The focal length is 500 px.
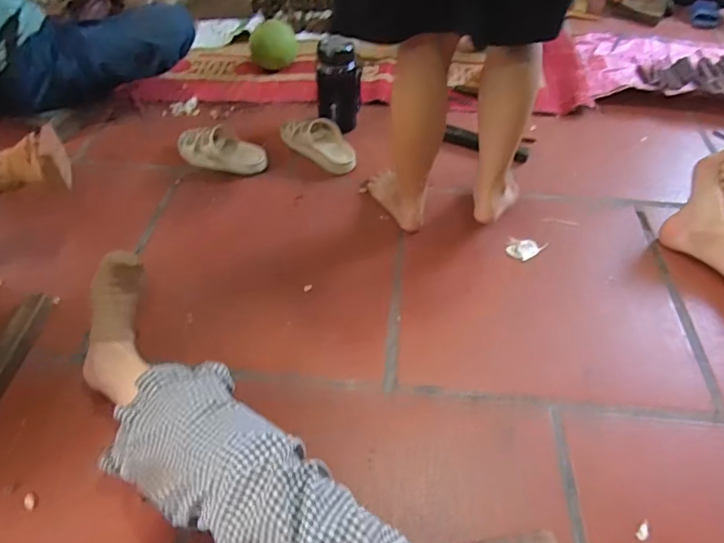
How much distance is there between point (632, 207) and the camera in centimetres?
106.9

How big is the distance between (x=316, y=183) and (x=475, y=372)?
1.809 feet

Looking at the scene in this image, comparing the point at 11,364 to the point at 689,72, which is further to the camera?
the point at 689,72

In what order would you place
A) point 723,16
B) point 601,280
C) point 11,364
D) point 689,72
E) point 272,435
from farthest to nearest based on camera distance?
point 723,16 > point 689,72 > point 601,280 > point 11,364 > point 272,435

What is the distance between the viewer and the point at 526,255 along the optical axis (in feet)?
3.21

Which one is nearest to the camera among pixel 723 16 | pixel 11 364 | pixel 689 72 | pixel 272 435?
pixel 272 435

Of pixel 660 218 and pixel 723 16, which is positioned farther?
pixel 723 16

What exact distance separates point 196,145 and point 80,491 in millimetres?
750

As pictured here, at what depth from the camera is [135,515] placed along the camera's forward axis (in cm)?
66.5

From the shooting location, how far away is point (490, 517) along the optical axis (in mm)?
670

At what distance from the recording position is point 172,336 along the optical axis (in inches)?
34.12

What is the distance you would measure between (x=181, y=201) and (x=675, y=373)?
3.215ft

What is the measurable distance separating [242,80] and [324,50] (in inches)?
15.64

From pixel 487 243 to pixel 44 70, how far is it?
106.9cm

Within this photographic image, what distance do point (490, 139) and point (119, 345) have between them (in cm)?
68.1

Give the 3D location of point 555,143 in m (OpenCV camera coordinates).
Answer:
(0.458, -0.304, 1.197)

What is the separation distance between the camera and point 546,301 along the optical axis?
911mm

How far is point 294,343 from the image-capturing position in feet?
2.82

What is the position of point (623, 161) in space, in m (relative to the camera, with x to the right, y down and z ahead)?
(0.603, -0.253, 1.163)

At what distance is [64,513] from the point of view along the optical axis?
26.30 inches

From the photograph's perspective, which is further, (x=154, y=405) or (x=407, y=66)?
(x=407, y=66)

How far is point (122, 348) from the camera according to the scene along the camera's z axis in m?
0.71

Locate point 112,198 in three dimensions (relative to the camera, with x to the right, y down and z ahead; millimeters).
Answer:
(-526, -154, 1065)
